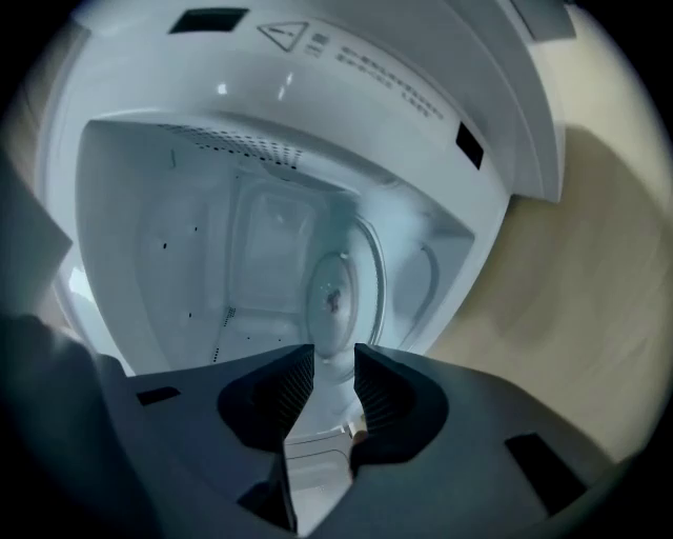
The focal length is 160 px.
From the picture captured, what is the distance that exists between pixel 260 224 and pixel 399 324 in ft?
0.92

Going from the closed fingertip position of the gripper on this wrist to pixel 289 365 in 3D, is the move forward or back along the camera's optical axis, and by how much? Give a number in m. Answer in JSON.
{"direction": "back", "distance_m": 0.034}

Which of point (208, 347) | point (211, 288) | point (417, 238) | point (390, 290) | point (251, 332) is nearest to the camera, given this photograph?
point (417, 238)

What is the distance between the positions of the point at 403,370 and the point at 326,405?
0.674 ft

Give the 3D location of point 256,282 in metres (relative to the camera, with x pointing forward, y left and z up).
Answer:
(0.324, 0.167, -0.034)

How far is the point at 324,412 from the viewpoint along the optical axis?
183 mm

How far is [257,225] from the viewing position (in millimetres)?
279

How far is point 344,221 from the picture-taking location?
0.25 meters

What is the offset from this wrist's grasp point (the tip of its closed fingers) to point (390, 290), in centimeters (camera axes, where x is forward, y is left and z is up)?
(3.4, -6.0, 3.2)

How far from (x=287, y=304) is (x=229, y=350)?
0.520 ft

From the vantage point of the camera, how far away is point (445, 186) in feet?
0.19

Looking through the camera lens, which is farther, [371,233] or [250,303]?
[250,303]

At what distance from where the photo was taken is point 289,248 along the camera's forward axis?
0.31 m

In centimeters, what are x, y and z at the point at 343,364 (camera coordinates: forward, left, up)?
(18.4, -1.3, -12.5)

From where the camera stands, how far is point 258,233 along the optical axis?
11.23 inches

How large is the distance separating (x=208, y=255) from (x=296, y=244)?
0.522 ft

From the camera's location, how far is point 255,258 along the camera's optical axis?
30.4 centimetres

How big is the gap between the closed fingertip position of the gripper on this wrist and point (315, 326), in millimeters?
189

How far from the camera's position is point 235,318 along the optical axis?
30.3 centimetres

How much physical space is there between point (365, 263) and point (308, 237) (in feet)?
0.52

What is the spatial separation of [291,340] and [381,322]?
245 mm

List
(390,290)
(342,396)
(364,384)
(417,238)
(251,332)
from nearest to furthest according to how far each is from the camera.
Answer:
(364,384) → (417,238) → (390,290) → (342,396) → (251,332)

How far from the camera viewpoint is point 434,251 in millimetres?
99

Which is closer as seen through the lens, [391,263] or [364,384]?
[364,384]

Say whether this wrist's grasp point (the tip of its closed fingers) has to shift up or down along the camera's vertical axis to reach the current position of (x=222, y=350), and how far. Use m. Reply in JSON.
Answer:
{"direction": "down", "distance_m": 0.095}

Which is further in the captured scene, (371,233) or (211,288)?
(211,288)

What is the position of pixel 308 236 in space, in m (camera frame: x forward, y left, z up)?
(0.309, 0.048, 0.060)
